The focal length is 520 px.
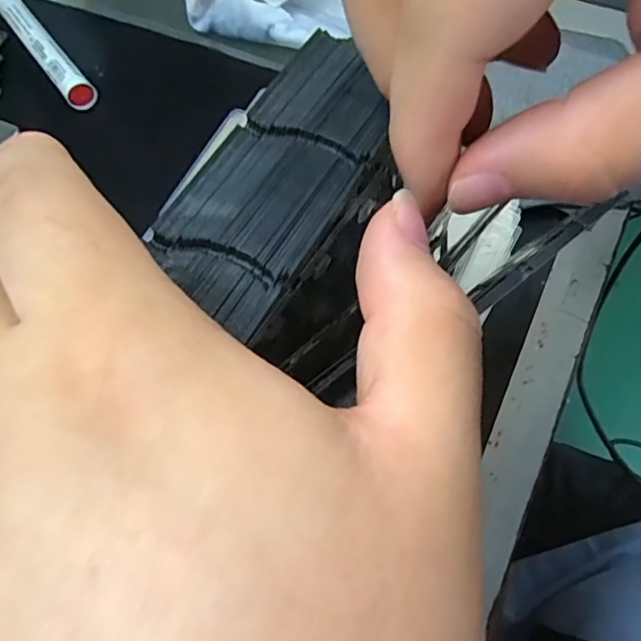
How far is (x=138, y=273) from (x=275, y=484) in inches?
1.63

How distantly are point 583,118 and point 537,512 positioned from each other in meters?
0.402

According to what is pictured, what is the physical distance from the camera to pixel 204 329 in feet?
0.269

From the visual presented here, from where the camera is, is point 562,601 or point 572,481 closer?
point 562,601

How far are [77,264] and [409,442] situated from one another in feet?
0.186

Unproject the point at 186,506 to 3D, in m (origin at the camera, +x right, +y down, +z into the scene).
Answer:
(-0.016, 0.022, 0.062)

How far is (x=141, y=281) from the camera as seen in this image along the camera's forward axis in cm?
8.4

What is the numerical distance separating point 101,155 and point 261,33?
145 millimetres

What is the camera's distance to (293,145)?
0.408 ft

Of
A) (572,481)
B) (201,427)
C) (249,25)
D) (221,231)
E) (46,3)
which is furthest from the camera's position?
(572,481)

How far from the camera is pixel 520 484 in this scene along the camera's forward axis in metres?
0.219

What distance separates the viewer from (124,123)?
1.284ft

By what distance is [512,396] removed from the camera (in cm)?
23.5

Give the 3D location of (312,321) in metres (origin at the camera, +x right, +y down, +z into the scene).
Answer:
(-0.002, 0.001, 0.133)

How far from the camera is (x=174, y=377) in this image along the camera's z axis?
7.3 cm

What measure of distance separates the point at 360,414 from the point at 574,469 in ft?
1.431

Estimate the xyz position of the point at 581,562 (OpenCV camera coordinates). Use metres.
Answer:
(0.186, 0.173, 0.351)

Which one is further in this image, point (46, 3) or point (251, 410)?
point (46, 3)

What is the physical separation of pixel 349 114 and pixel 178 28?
0.910 ft

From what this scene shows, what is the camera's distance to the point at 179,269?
0.376ft

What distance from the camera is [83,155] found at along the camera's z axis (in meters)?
0.385

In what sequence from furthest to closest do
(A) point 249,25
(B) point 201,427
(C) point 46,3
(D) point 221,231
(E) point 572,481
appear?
(E) point 572,481 > (C) point 46,3 > (A) point 249,25 > (D) point 221,231 > (B) point 201,427
